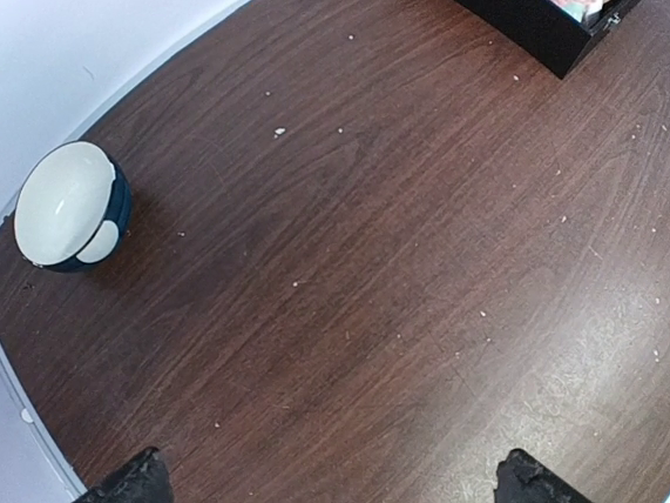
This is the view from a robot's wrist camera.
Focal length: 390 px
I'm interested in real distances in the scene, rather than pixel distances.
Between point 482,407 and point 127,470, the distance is 27.5 cm.
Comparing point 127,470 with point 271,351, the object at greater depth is point 271,351.
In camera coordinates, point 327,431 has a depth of 28.1 cm.
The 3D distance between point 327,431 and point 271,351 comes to 7.6 cm.
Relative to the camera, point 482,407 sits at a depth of 28.1 cm.
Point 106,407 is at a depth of 28.8 cm.
